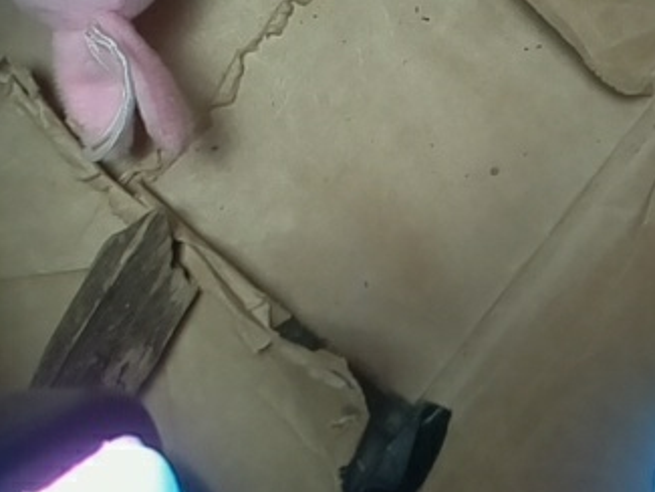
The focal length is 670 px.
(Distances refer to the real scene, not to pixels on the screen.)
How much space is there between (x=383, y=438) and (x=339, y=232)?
0.181ft

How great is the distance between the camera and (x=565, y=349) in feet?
0.545

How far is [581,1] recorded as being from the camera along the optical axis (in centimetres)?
15.5

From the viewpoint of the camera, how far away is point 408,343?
17.8 centimetres

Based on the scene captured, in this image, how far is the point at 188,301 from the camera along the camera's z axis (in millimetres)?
168

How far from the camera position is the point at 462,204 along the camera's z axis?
0.569 feet

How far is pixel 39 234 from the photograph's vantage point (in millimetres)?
170

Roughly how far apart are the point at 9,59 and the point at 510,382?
147 millimetres

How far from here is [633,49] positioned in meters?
0.160

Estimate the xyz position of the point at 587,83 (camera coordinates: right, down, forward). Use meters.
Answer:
(0.069, -0.043, 0.168)

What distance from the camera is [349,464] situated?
173 millimetres

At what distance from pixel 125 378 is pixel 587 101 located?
0.137 metres

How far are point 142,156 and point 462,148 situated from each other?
0.267 feet

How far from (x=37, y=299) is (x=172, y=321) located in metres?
0.036

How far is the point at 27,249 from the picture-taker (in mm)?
171

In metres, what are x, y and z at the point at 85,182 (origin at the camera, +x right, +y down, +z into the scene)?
(-0.059, -0.016, 0.168)

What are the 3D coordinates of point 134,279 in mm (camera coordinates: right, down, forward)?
(-46, 8, 162)

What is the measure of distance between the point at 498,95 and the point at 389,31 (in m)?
0.033
